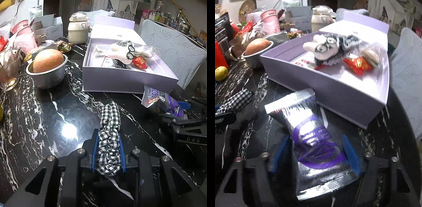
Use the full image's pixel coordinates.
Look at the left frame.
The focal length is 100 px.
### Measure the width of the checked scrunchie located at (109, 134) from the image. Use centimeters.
2.3 cm

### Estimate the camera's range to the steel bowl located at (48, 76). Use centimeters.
15.8 cm

